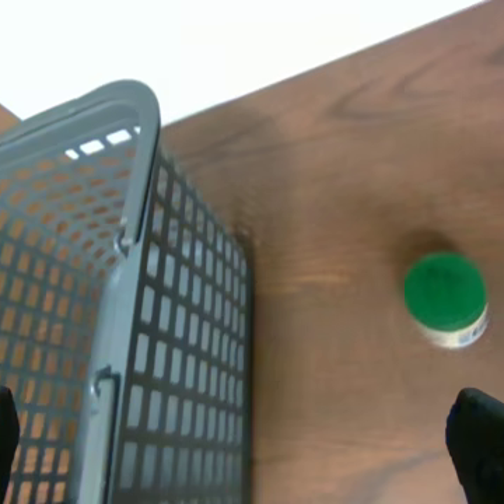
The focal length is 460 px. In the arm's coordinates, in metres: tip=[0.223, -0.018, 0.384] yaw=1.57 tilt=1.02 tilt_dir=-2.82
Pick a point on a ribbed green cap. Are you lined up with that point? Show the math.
Ribbed green cap: pixel (444, 282)
Where the gripper would land if it went straight down: (427, 473)
Gap right in the image ≈ 0.048 m
Gap up in the image ≈ 0.146 m
Image right, in the arm's axes = (cos(yaw), sin(yaw)) = (cos(1.57), sin(1.57)) = (0.001, 1.000)
Image up, in the arm's axes = (-sin(yaw), cos(yaw)) = (-1.000, 0.001)
Move = gap right · image right + gap up · image up = 0.048 · (0.001, 1.000) + 0.146 · (-1.000, 0.001) = (-0.146, 0.048) m
New position = tip + move = (0.223, -0.018) + (-0.146, 0.048) = (0.077, 0.030) m
Distance to move = √((-0.146)² + 0.048²) = 0.154 m
Lined up (within 0.02 m)? 0.154 ≥ 0.02, so no
